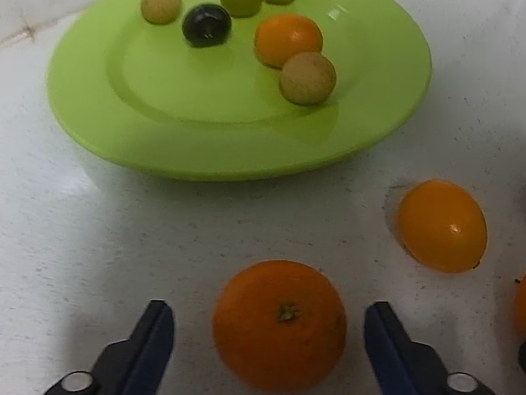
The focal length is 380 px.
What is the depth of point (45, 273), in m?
0.137
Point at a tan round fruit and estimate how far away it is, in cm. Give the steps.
Position in the image: (305, 78)
Edge pixels: (279, 78), (336, 78)
Size in the image = 336 − 279 = 57 px
Real size ≈ 2.6 cm
Depth = focal length × real size ÷ size in the image = 380 × 2.6 ÷ 57 = 17.3 cm
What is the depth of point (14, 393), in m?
0.109
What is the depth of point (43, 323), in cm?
12.5
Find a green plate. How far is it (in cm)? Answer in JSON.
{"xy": [149, 103], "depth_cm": 18.0}
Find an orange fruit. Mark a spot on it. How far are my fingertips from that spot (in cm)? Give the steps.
Where the fingertips would meet: pixel (267, 308), depth ≈ 13.1 cm
Orange fruit: pixel (278, 328), depth ≈ 9.8 cm
Forward = object depth − fingertip depth = 9.8 − 13.1 = -3.3 cm
Right of the fingertips ≈ 0.3 cm
Down from the fingertips ≈ -0.3 cm
Straight-line distance = √(forward² + right² + down²) = √((-3.3)² + 0.3² + (-0.3)²) = 3.3 cm
